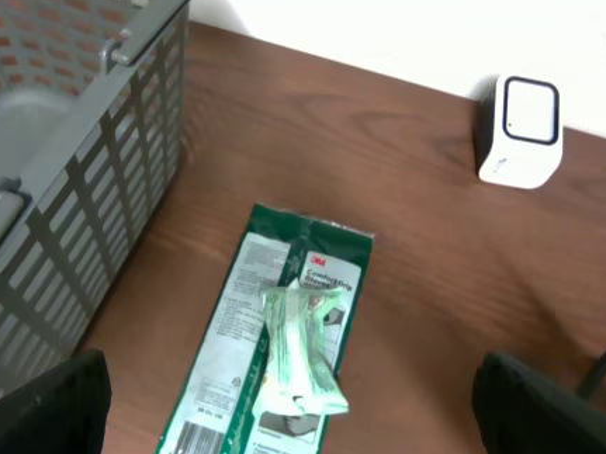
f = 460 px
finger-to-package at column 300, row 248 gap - 40.3 centimeters
